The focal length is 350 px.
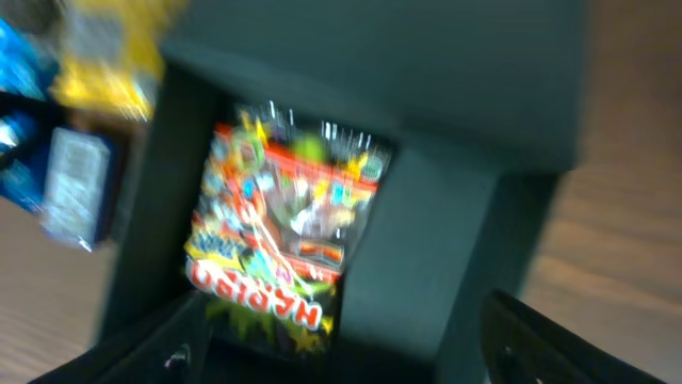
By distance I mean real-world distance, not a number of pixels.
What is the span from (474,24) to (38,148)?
0.954ft

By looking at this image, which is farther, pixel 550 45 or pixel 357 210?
pixel 357 210

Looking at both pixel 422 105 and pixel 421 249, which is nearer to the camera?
pixel 422 105

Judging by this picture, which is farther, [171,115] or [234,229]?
[234,229]

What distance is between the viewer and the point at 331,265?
22.6cm

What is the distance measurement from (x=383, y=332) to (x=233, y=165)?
153 millimetres

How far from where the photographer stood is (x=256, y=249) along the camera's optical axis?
0.23 m

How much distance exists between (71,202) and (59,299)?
0.290 ft

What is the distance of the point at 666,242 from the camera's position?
0.22m

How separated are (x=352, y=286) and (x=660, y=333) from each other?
0.671 feet

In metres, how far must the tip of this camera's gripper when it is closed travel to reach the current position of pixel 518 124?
0.12

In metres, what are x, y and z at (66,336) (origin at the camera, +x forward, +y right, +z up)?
(0.266, -0.211, -0.113)

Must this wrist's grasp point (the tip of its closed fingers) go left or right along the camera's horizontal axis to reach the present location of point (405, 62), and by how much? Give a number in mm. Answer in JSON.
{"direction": "right", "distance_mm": 32}

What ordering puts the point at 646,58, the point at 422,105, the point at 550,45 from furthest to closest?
1. the point at 646,58
2. the point at 550,45
3. the point at 422,105

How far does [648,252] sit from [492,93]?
0.17 m

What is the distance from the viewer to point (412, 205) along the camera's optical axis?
9.22 inches

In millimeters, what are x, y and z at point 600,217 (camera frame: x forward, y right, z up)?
(225, 173, -18)

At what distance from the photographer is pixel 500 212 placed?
0.690 feet

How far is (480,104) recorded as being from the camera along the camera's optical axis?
155 mm

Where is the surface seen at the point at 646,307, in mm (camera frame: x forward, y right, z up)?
(226, 203, -77)

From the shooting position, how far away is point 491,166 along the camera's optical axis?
8.45 inches

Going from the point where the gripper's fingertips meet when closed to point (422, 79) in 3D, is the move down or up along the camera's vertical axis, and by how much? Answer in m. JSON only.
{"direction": "up", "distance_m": 0.086}

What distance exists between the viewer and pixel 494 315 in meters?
0.08

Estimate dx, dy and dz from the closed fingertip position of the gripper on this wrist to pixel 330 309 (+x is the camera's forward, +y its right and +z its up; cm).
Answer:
(13.7, -0.4, -4.5)

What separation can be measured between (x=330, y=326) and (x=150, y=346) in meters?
0.18

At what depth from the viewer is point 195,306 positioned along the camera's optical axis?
9.0 centimetres

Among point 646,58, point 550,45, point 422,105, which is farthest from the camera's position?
point 646,58
